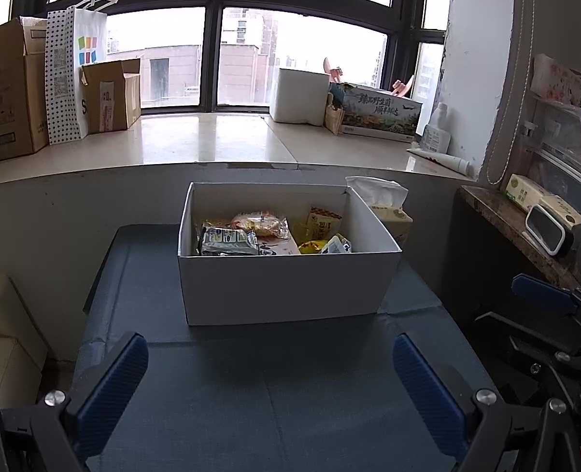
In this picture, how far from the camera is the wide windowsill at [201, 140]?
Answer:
Approximately 0.659 m.
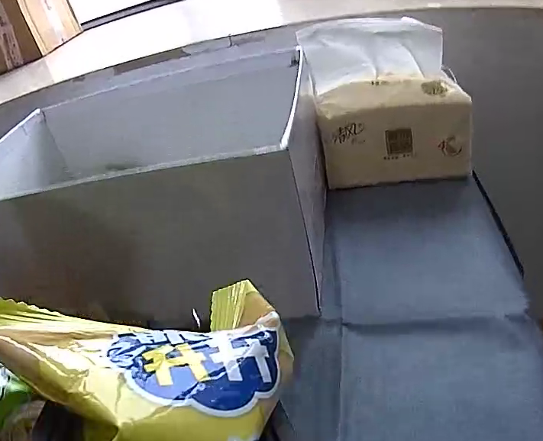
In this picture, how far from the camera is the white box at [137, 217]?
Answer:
Approximately 0.267 m.
